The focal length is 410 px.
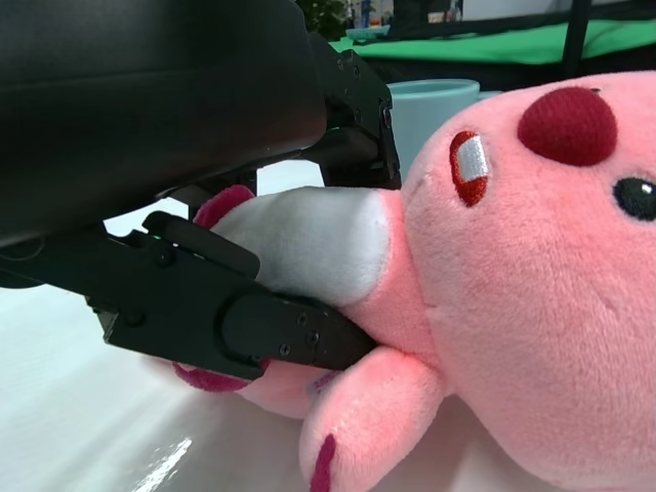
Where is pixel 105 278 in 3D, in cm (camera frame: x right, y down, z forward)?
(-4.2, 0.6, 7.5)

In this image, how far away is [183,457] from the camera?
0.501ft

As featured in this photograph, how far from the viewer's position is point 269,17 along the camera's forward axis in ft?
0.247

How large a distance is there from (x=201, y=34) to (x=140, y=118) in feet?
0.058

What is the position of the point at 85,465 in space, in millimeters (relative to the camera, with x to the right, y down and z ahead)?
(-93, 83, 152)

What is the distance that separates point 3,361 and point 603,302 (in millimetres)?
262

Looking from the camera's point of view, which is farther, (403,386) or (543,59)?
(543,59)

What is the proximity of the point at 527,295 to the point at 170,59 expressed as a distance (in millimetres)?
75

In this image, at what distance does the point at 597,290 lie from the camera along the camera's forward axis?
2.81 inches

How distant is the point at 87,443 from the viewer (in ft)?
0.526

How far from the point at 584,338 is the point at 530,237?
0.020m

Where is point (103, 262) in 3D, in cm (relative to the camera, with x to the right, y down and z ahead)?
(-4.2, 0.3, 7.4)

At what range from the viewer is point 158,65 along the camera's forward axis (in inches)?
2.47

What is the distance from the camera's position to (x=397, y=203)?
0.100 metres

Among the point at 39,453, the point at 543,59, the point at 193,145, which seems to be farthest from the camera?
the point at 543,59

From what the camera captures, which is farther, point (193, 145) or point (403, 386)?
point (403, 386)

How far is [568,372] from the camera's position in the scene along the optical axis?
0.242 ft

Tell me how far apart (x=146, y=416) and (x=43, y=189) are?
0.145 m

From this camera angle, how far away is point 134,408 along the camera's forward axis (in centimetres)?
17.5

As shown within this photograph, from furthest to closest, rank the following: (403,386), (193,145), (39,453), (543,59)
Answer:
(543,59)
(39,453)
(403,386)
(193,145)

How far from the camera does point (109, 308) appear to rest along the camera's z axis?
7.6cm

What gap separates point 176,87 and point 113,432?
6.16 inches

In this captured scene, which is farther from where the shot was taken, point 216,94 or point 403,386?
point 403,386
